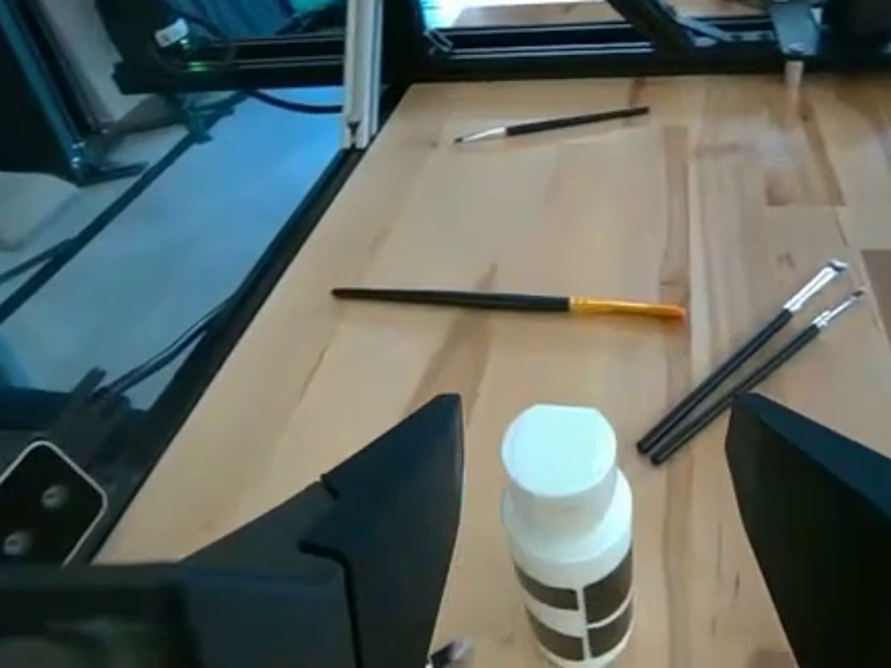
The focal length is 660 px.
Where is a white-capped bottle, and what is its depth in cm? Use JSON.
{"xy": [568, 498], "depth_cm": 14.3}
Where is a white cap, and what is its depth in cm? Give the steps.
Location: (559, 438)
Edges: (559, 405), (559, 533)
Size in pixels = 533 − 405 = 128 px
Physical size ≈ 2.9 cm
Depth = focal length × physical size / size in pixels = 660 × 2.9 / 128 = 15.0 cm
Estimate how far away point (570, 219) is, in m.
0.386
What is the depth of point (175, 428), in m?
0.295
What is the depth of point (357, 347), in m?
0.324
